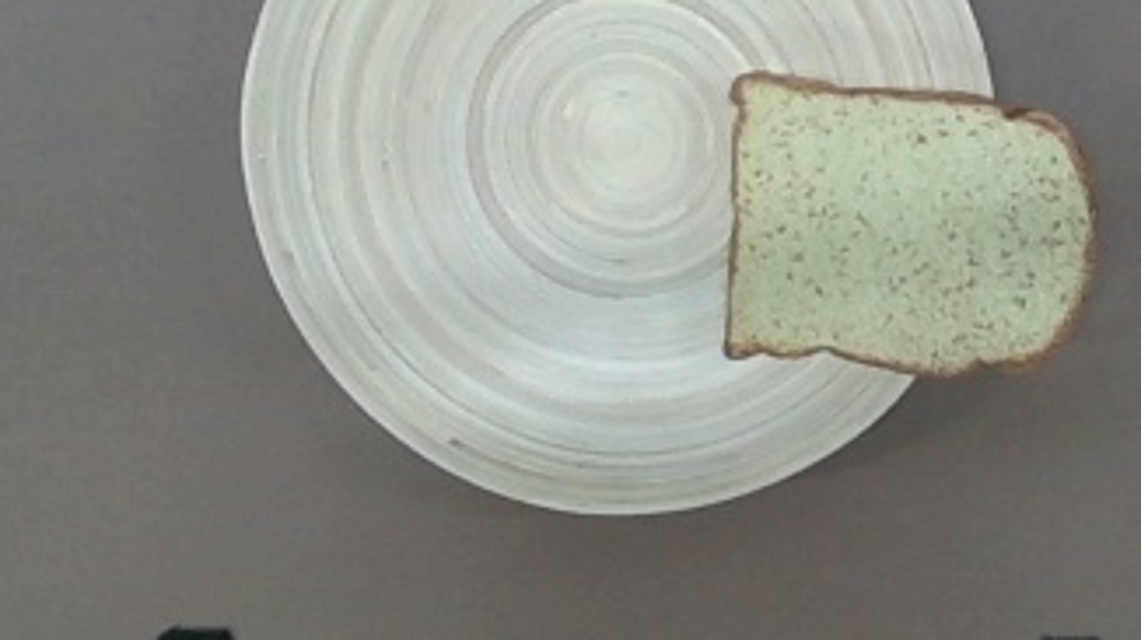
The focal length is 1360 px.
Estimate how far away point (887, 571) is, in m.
0.598
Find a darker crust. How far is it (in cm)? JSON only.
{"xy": [782, 82], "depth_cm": 54.3}
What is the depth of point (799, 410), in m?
0.557
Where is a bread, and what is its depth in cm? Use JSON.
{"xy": [915, 225], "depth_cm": 52.3}
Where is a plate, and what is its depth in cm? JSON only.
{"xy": [512, 22], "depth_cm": 55.6}
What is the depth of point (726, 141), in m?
0.564
